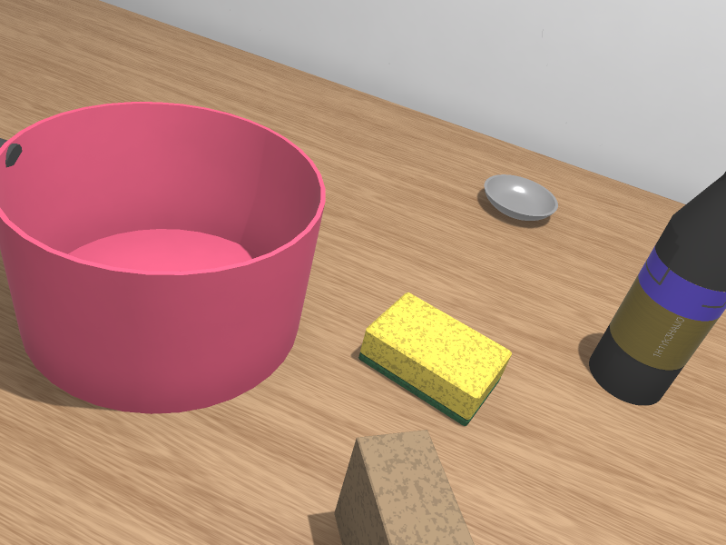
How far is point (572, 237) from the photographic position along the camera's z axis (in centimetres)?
66.4

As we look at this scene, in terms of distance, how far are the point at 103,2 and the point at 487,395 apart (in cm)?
81.4

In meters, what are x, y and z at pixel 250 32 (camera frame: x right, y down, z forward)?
(-0.152, -0.324, 0.870)

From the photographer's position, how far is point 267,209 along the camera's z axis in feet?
1.669

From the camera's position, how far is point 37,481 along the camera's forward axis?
0.353 meters

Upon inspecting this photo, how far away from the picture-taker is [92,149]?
1.536ft

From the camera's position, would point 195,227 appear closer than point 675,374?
No

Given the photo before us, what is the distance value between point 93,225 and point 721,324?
0.554 meters

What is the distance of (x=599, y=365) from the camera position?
498mm

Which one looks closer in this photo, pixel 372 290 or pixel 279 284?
pixel 279 284

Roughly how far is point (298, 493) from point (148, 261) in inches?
9.02

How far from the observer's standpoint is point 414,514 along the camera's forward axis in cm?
29.9

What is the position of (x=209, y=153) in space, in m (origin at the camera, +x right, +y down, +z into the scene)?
(-0.120, -0.092, 0.503)

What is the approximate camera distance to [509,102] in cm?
78.9

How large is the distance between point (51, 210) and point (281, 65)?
0.487 meters

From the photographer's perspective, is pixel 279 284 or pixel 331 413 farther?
pixel 331 413

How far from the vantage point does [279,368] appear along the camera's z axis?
1.478 feet
